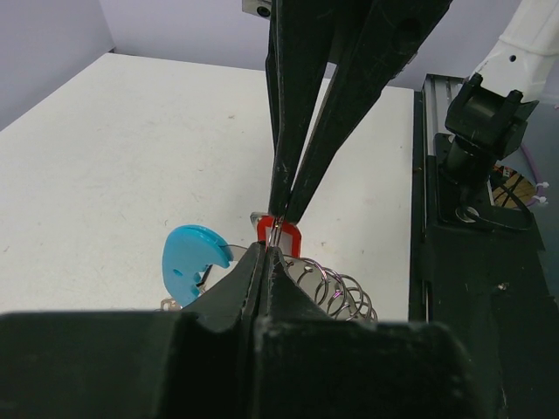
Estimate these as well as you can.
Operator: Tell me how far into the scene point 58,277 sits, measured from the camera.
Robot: 406 millimeters.
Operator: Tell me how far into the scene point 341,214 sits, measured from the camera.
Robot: 470 millimeters.
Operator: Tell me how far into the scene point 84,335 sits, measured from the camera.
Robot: 32 millimeters.
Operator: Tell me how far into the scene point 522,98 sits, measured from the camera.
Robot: 372 millimeters.
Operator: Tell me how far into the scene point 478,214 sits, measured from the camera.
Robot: 453 millimeters.
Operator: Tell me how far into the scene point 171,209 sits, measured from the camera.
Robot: 477 millimeters.
